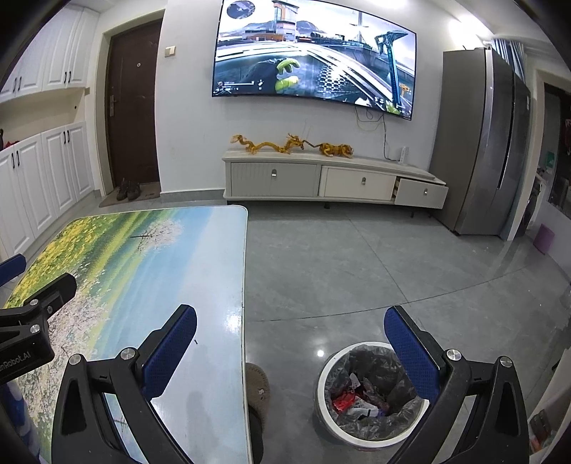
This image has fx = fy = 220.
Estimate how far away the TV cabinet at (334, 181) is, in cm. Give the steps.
Physical size ≈ 31.0 cm
Opposite edges: (334, 201), (335, 156)
Size in the image = √((335 - 334)² + (201 - 156)²) = 45 px
Depth = focal length × physical size / size in the image = 220 × 31.0 / 45 = 151.6 cm
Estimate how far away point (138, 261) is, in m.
0.324
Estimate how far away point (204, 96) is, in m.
1.216
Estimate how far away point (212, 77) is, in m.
1.143
